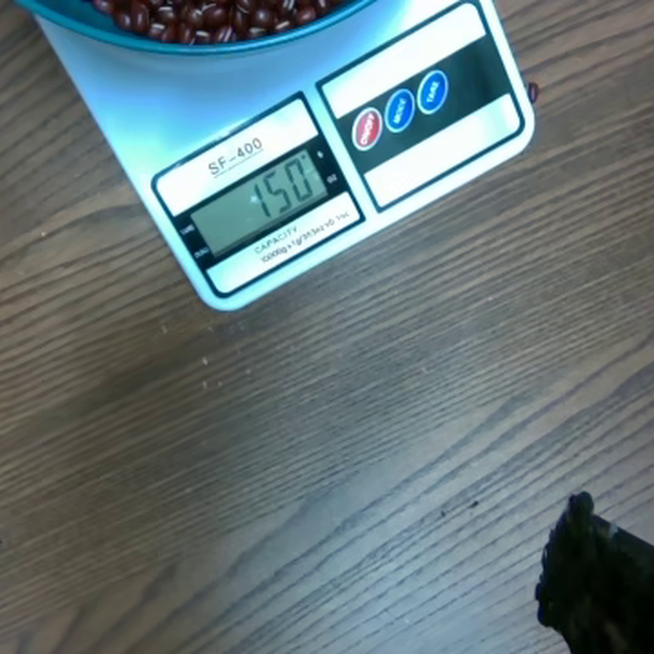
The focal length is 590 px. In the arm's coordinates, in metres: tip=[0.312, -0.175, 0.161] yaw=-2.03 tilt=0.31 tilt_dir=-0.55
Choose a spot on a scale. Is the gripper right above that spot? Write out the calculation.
Scale: at (287, 144)
Going straight down, the gripper lands at: (264, 349)
Offset right in the image ≈ 0.008 m
Offset up in the image ≈ 0.084 m
Image right, in the arm's axes = (cos(yaw), sin(yaw)) = (cos(-2.03), sin(-2.03)) = (-0.443, -0.896)
Image up, in the arm's axes = (-sin(yaw), cos(yaw)) = (0.896, -0.443)
Move = offset right · image right + offset up · image up = 0.008 · (-0.443, -0.896) + 0.084 · (0.896, -0.443) = (0.072, -0.044) m
Goal = tip + move = (0.312, -0.175) + (0.072, -0.044) = (0.384, -0.219) m
Distance to move = √(0.072² + (-0.044)²) = 0.084 m
Lined up (within 0.02 m)? 0.084 ≥ 0.02, so no
